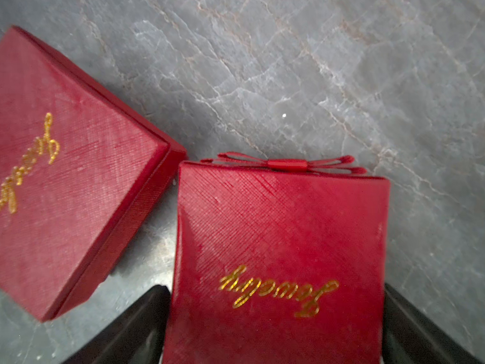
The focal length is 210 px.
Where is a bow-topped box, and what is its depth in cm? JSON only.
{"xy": [278, 293], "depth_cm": 8.0}
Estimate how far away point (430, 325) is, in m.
0.07
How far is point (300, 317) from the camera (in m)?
0.08
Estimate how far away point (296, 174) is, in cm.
8.3
